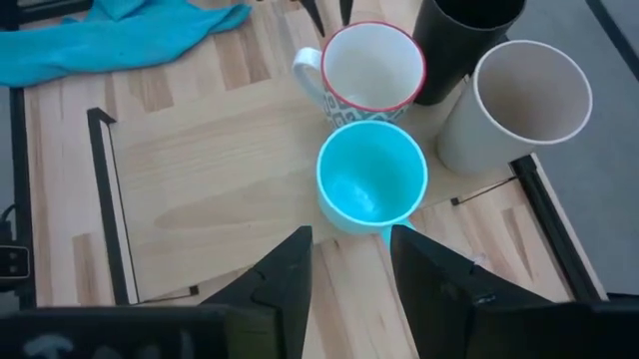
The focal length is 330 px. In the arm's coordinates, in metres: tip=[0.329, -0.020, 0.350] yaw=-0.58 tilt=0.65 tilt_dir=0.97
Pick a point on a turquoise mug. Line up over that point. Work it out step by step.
Turquoise mug: at (371, 175)
Where the gripper would land: (325, 267)
Gap right in the picture ~ 0.039 m
Gap up in the picture ~ 0.079 m
Picture right, in the arm's axes = (cos(yaw), sin(yaw)) = (cos(-0.58), sin(-0.58)) = (0.836, -0.548)
Picture up, in the arm's axes = (-sin(yaw), cos(yaw)) = (0.548, 0.836)
Move = gap right * picture right + gap up * picture up = 0.039 * (0.836, -0.548) + 0.079 * (0.548, 0.836) = (0.076, 0.045) m
New position = tip + move = (0.329, -0.020) + (0.076, 0.045) = (0.405, 0.025) m
Distance to move = sqrt(0.076**2 + 0.045**2) = 0.088 m
Lined up before the move (within 0.02 m)? 0.088 >= 0.02, so no
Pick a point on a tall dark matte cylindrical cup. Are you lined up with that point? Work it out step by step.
Tall dark matte cylindrical cup: at (460, 26)
Where the gripper would land: (325, 267)
Gap right in the picture ~ 0.096 m
Gap up in the picture ~ 0.171 m
Picture right, in the arm's axes = (cos(yaw), sin(yaw)) = (cos(-0.58), sin(-0.58)) = (0.836, -0.548)
Picture up, in the arm's axes = (-sin(yaw), cos(yaw)) = (0.548, 0.836)
Move = gap right * picture right + gap up * picture up = 0.096 * (0.836, -0.548) + 0.171 * (0.548, 0.836) = (0.174, 0.090) m
New position = tip + move = (0.329, -0.020) + (0.174, 0.090) = (0.503, 0.070) m
Distance to move = sqrt(0.174**2 + 0.090**2) = 0.196 m
Lined up (within 0.02 m)? 0.196 >= 0.02, so no
